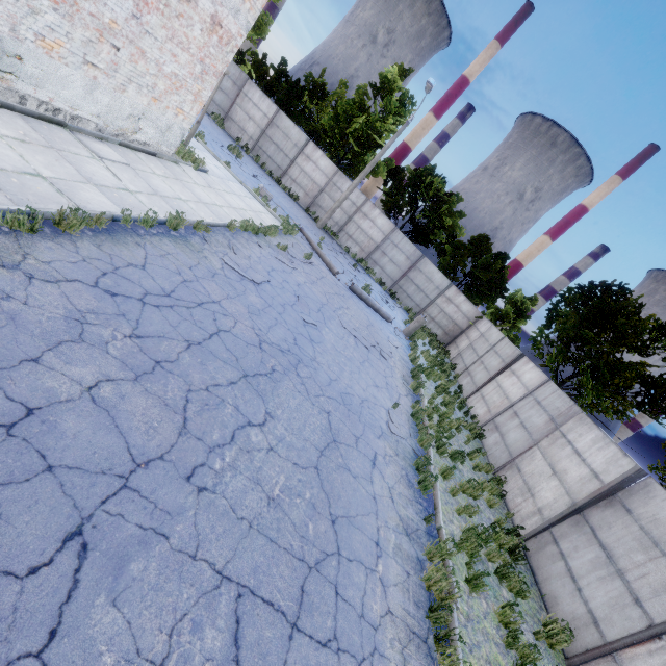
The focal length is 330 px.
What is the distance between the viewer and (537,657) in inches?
228

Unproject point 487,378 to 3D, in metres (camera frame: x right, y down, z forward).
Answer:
(8.11, 2.37, 17.47)

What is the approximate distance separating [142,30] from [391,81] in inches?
871

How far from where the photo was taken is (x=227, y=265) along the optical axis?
8.62m

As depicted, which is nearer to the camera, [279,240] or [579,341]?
[279,240]

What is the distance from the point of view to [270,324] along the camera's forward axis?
316 inches

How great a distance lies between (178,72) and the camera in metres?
9.07

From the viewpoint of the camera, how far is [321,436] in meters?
6.30

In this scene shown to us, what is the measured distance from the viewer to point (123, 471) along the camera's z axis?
3432mm

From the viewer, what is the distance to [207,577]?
10.8 ft

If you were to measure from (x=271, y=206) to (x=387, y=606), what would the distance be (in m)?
16.9

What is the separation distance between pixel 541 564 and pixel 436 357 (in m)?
11.6

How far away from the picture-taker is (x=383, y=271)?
25.2 meters

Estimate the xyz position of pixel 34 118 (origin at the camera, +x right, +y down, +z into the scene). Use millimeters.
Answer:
(-6278, -4525, 7012)

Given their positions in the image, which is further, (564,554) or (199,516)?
(564,554)

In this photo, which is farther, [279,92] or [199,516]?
[279,92]

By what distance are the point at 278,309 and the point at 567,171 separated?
96.3 metres

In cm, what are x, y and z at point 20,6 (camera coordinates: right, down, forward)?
(-538, -562, 573)

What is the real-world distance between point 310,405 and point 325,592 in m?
3.23

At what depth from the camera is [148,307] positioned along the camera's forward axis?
5.42m

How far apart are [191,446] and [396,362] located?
10.4 meters

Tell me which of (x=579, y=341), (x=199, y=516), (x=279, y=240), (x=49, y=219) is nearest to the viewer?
(x=199, y=516)

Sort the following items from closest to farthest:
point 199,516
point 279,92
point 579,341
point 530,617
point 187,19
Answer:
point 199,516, point 530,617, point 187,19, point 579,341, point 279,92
